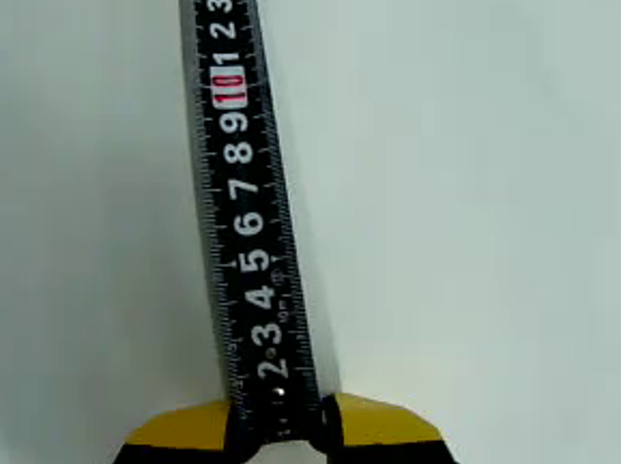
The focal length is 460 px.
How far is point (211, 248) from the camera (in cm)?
11.8
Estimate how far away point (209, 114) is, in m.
0.125
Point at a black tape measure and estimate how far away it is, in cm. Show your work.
Location: (243, 200)
Edge pixels: (194, 142), (275, 129)
Size in pixels = √((275 - 194)² + (142 - 129)²) = 82 px
Physical size ≈ 2.2 cm
Distance = focal length · physical size / size in pixels = 460 · 2.2 / 82 = 12.3 cm
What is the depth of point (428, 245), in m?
0.133
